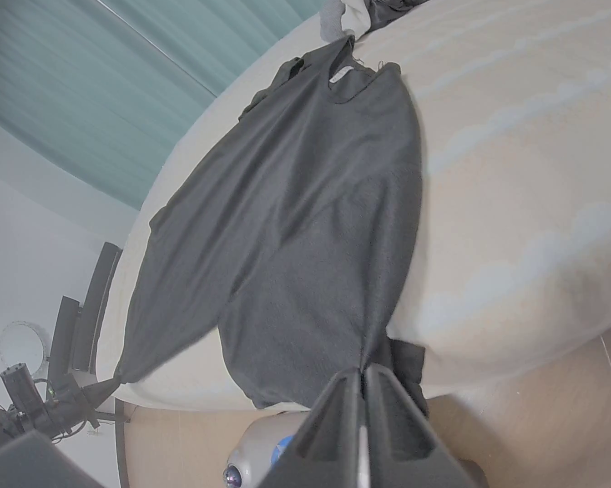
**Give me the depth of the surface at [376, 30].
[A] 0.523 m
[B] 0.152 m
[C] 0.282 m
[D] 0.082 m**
C

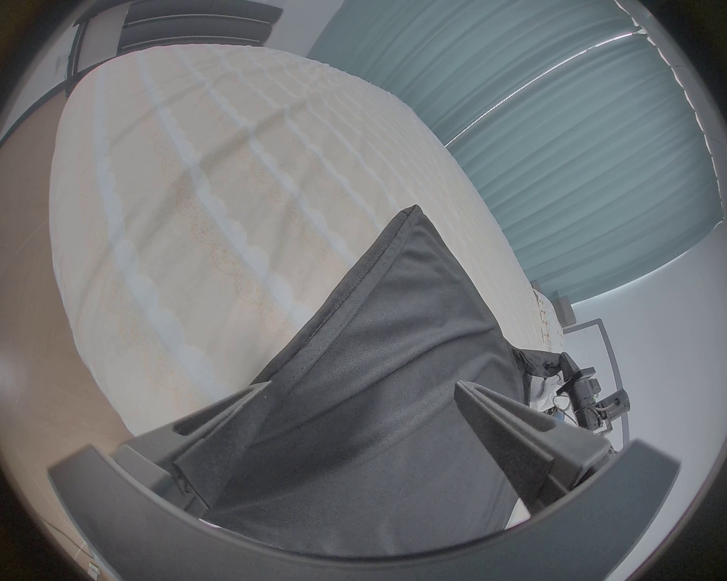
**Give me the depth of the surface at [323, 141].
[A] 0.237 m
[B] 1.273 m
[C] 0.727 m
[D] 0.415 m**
A

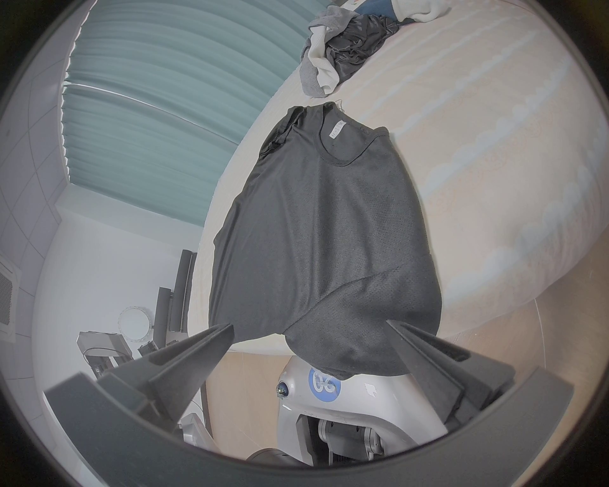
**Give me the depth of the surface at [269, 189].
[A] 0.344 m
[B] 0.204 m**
A

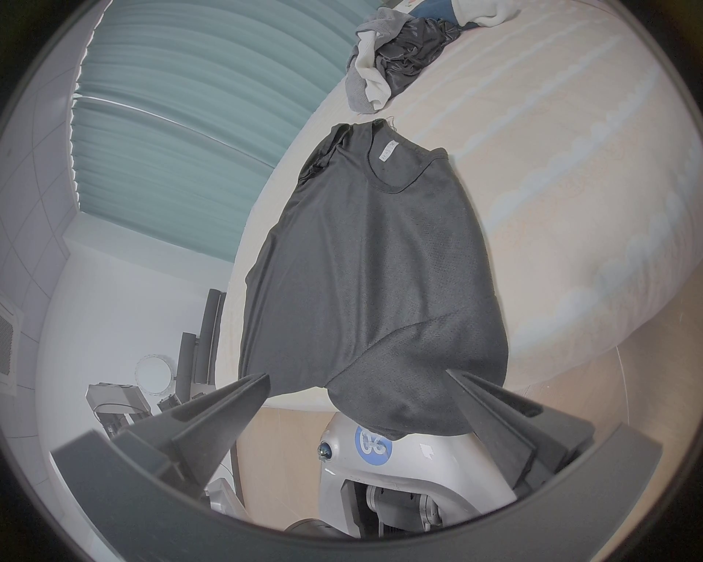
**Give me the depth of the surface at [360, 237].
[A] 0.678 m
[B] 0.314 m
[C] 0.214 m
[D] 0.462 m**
C

